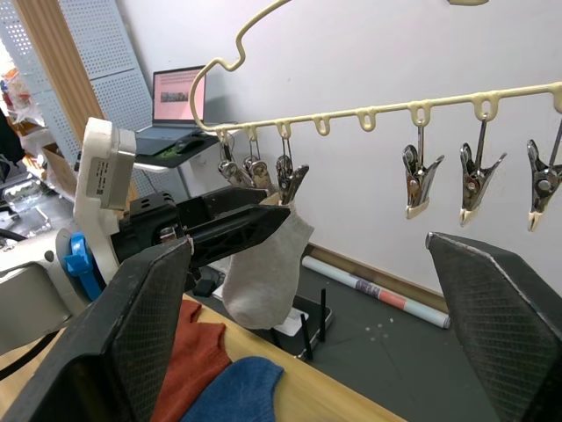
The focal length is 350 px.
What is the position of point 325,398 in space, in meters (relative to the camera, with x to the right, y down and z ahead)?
(0.041, 0.180, 0.322)

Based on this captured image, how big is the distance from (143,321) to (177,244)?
0.031m

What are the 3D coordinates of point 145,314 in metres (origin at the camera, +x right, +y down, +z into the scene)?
(-0.028, 0.022, 0.070)

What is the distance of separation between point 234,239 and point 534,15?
78.2 centimetres

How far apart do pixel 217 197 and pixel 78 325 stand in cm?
19.8

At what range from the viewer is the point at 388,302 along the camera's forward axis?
1.159m

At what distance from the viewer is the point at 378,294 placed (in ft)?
3.872

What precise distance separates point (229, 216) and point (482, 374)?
164 mm

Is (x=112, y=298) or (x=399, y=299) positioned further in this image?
(x=399, y=299)

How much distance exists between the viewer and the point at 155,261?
0.079m

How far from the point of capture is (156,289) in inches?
2.99

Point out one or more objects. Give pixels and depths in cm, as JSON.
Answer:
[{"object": "laptop", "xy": [176, 98], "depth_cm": 133.3}]

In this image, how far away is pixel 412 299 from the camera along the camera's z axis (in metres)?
1.143

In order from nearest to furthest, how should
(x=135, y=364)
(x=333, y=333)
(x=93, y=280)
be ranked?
(x=135, y=364)
(x=93, y=280)
(x=333, y=333)

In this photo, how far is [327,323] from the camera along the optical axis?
112.3cm

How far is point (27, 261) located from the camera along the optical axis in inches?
7.33

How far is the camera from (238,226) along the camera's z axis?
215mm

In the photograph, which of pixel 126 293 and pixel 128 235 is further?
pixel 128 235
